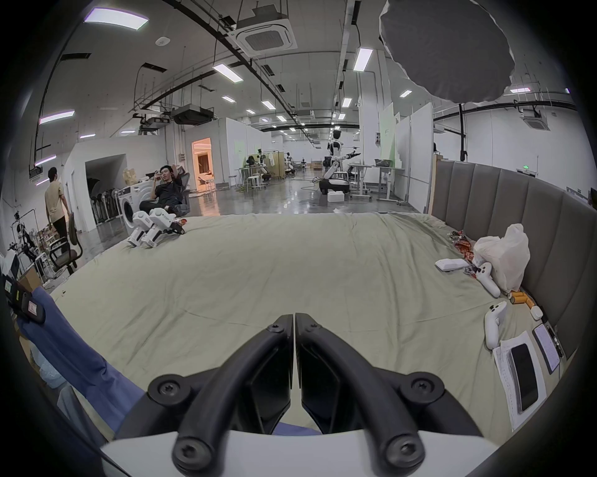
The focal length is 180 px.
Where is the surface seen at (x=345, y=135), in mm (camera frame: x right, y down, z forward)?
(1842, -4048, 6024)

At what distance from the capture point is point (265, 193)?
4.698 m

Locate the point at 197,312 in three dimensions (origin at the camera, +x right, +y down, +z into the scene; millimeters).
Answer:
(-227, 166, 334)

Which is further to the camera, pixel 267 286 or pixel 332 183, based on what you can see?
pixel 332 183

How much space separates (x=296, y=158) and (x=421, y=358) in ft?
23.374

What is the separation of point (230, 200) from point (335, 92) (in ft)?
19.023

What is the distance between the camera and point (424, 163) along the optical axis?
6.938 feet

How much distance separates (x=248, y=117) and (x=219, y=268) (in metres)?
7.788

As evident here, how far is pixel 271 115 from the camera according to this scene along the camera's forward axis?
6144 mm

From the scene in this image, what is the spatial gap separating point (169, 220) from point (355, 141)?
690.6cm

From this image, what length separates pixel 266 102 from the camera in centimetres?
565.9

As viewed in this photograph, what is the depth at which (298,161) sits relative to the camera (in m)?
6.469

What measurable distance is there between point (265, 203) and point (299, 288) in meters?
3.478

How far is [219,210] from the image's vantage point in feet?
11.476

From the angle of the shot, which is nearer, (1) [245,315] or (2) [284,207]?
(1) [245,315]

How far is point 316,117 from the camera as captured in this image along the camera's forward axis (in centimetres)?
619.6

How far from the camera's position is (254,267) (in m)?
0.512

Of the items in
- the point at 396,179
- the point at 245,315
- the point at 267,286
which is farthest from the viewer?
the point at 396,179

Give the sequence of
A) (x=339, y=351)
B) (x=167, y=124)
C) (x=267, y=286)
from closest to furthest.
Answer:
(x=339, y=351), (x=267, y=286), (x=167, y=124)

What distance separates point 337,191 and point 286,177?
3.449m

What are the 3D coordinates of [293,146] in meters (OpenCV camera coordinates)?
(-0.232, -3.688, 6.397)

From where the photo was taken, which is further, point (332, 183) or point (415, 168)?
point (332, 183)

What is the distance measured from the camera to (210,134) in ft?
18.424
